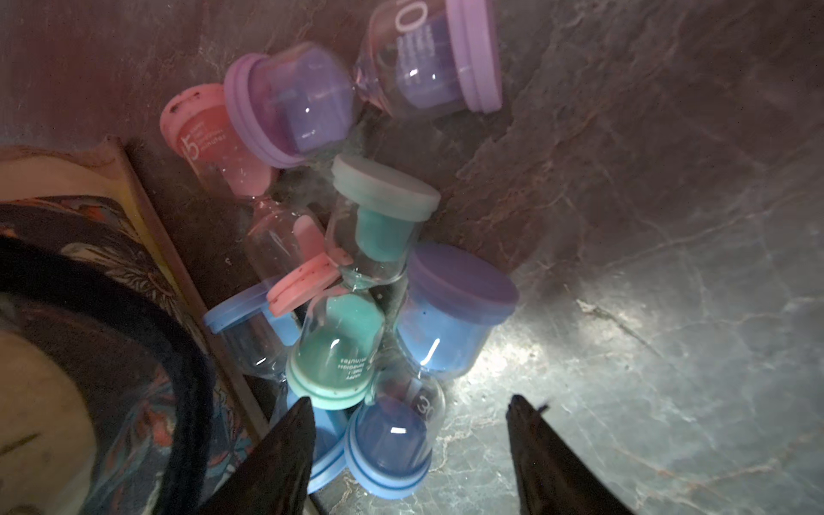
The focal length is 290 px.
If the robot collected items in top-down order as shown in the photo, which of the pink hourglass @ (x=209, y=143) or the lilac-capped hourglass @ (x=449, y=321) would be collected earlier?
=> the pink hourglass
In a Ken Burns effect going from the blue hourglass @ (x=392, y=441) to the pink hourglass @ (x=209, y=143), does the view drift left or right?
=> left
If a scanner swept across the photo starting from its right edge, which would it reach first, the pink hourglass @ (x=209, y=143) or the lilac-capped hourglass @ (x=449, y=321)?
=> the lilac-capped hourglass
Suppose the photo is turned upside down. Does the pink hourglass @ (x=209, y=143) end up nearer the bottom than the lilac-capped hourglass @ (x=449, y=321)?
=> yes
